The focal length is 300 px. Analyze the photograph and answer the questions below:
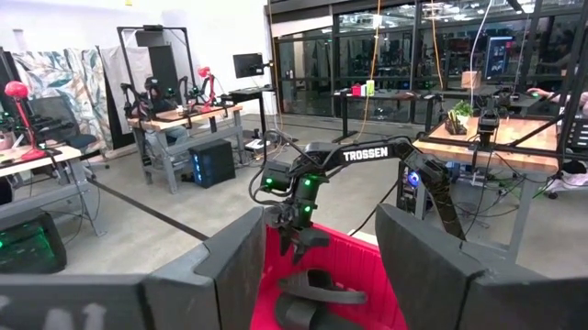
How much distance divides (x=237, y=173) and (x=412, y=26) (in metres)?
3.435

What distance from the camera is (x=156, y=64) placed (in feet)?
12.197

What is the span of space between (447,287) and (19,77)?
5297 millimetres

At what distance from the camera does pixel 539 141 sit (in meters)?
1.809

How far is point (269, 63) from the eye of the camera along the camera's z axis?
432.5cm

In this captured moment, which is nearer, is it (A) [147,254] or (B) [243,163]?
(A) [147,254]

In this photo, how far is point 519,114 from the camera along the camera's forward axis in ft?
7.593

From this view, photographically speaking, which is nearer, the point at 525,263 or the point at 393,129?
the point at 525,263

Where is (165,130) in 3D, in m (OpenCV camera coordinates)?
(-1.498, -0.431, 3.418)

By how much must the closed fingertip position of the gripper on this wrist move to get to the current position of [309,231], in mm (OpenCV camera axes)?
(18, 116, 521)

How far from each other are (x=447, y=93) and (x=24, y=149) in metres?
3.855

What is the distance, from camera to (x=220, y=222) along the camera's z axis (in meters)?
2.795

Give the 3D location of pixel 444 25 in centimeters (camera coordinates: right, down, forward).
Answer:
(208.3, -200.8, 413.8)

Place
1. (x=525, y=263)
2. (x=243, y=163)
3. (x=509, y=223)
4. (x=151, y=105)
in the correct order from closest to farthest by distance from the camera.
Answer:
(x=525, y=263)
(x=509, y=223)
(x=151, y=105)
(x=243, y=163)

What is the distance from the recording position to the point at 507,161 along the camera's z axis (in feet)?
5.363

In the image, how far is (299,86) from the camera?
5.995 m

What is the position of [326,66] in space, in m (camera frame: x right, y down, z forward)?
(0.573, -1.892, 5.529)

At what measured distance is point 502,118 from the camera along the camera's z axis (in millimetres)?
2304

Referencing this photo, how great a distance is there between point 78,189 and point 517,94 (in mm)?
3708

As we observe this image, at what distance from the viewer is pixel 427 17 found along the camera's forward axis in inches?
166.72

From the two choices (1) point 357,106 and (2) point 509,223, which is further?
(1) point 357,106

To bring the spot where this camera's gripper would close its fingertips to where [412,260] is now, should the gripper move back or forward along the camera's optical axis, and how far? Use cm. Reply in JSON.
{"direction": "back", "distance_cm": 3.1}

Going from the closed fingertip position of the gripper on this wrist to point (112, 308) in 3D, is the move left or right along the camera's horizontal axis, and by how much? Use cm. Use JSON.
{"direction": "left", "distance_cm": 3.2}

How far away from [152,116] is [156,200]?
37.96 inches

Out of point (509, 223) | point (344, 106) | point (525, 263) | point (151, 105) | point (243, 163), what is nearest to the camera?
point (525, 263)

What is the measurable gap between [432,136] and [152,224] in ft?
8.431

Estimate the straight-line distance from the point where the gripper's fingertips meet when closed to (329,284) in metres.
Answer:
0.665
